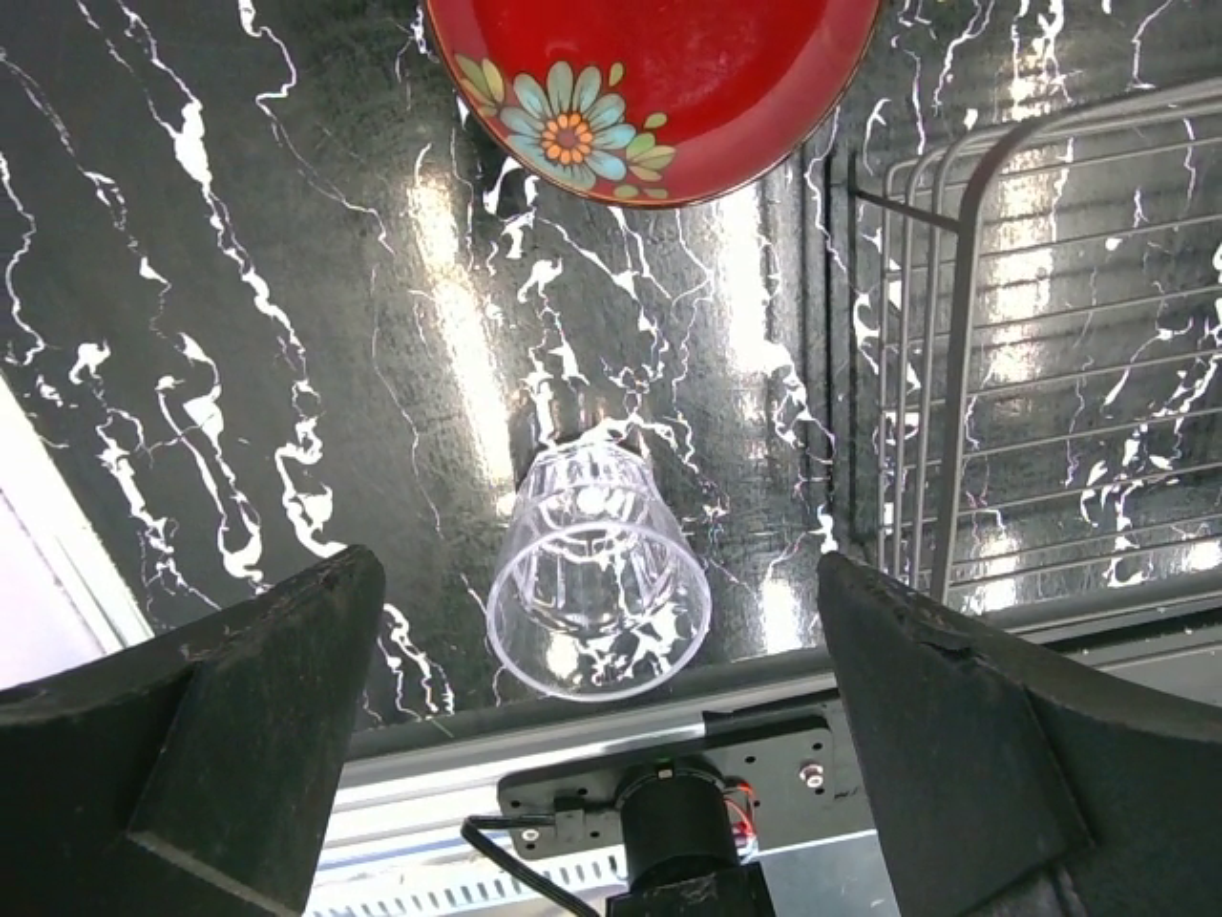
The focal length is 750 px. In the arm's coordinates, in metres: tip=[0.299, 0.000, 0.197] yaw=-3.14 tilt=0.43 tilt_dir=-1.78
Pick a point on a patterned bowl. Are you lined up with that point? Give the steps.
Patterned bowl: at (646, 104)
Spot straight below the gripper: (567, 321)
Error right in the image ≈ 0.029 m
Error up in the image ≈ 0.084 m
Image right, in the arm's axes = (cos(yaw), sin(yaw)) = (cos(-3.14), sin(-3.14)) = (-1.000, -0.002)
Image up, in the arm's axes = (-sin(yaw), cos(yaw)) = (0.002, -1.000)
Move = error right × image right + error up × image up = 0.029 × (-1.000, -0.002) + 0.084 × (0.002, -1.000) = (-0.029, -0.084) m
Goal = tip + move = (0.299, 0.000) + (-0.029, -0.084) = (0.270, -0.084) m
Length of the move = √((-0.029)² + (-0.084)²) = 0.089 m
Lined up (within 0.02 m)? 0.089 ≥ 0.02, so no
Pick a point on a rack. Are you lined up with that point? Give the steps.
Rack: at (1045, 358)
Spot straight below the gripper: (567, 321)
Error right in the image ≈ 0.221 m
Error up in the image ≈ -0.018 m
Image right, in the arm's axes = (cos(yaw), sin(yaw)) = (cos(-3.14), sin(-3.14)) = (-1.000, -0.002)
Image up, in the arm's axes = (-sin(yaw), cos(yaw)) = (0.002, -1.000)
Move = error right × image right + error up × image up = 0.221 × (-1.000, -0.002) + (-0.018) × (0.002, -1.000) = (-0.221, 0.018) m
Goal = tip + move = (0.299, 0.000) + (-0.221, 0.018) = (0.078, 0.018) m
Length of the move = √((-0.221)² + 0.018²) = 0.222 m
Lined up (within 0.02 m)? 0.222 ≥ 0.02, so no
